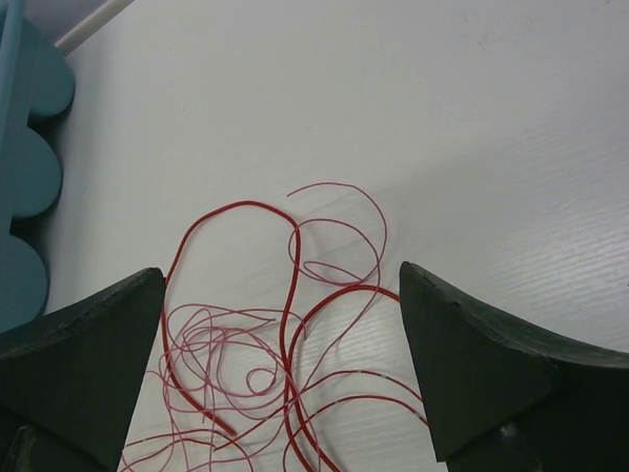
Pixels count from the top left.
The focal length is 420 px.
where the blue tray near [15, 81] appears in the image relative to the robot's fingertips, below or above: above
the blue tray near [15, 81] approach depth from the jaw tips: 29.0 cm
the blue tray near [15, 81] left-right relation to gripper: left
